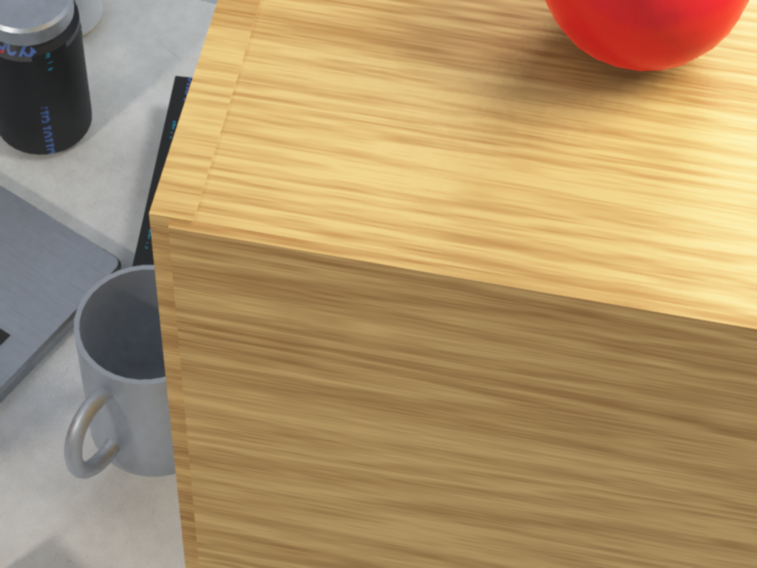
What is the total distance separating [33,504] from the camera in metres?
1.178

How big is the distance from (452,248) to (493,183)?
2.8 centimetres

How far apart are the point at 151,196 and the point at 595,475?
620 millimetres

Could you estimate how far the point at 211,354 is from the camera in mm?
676

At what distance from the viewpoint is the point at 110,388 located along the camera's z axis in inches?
44.13

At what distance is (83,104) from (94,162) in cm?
4.0

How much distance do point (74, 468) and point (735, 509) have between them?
1.729 feet

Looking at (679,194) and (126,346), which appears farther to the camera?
(126,346)

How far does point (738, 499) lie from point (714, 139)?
0.124 metres

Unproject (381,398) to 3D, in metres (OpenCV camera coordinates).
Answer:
(0.001, 0.038, 0.677)

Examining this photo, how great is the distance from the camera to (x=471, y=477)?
2.322 feet

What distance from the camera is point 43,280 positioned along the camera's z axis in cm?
125.3

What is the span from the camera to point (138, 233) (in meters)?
1.291

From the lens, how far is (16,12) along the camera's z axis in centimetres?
123.3

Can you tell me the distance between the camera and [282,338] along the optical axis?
660 millimetres

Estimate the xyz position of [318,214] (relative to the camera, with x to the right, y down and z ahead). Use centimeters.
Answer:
(-1.8, -2.1, 62.6)

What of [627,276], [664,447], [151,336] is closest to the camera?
[627,276]

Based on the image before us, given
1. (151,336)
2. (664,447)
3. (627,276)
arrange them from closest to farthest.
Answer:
(627,276) < (664,447) < (151,336)

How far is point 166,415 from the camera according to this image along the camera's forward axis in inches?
44.82

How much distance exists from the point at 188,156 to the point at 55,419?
600mm

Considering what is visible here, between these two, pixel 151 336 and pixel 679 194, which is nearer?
pixel 679 194

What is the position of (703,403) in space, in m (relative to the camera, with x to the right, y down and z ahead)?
(0.102, 0.037, 0.644)

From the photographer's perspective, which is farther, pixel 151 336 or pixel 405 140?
pixel 151 336
